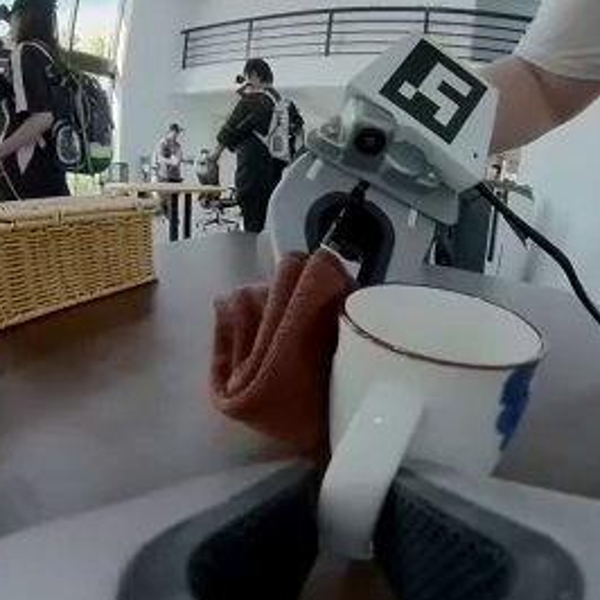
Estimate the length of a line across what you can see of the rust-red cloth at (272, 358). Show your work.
Real size ≈ 6.8 cm
Edge pixels: (261, 432), (289, 254)
Size in pixels = √((289 − 261)² + (432 − 254)²) = 180 px
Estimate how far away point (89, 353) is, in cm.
23.0
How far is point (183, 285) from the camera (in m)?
0.401
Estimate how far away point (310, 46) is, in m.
4.932
